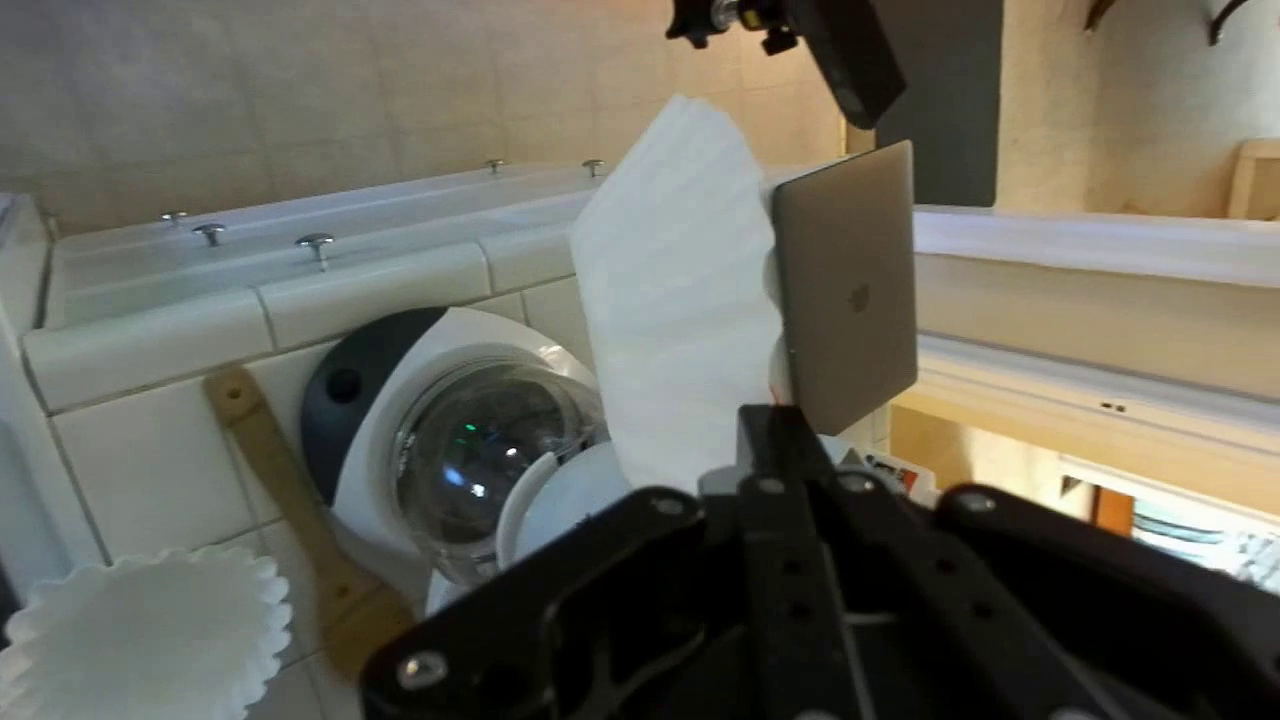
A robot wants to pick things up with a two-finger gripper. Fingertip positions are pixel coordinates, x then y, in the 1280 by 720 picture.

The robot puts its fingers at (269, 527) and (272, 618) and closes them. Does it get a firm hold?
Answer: Yes

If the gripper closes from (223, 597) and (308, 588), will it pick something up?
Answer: Yes

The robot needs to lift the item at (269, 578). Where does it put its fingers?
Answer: [[240, 578], [295, 569]]

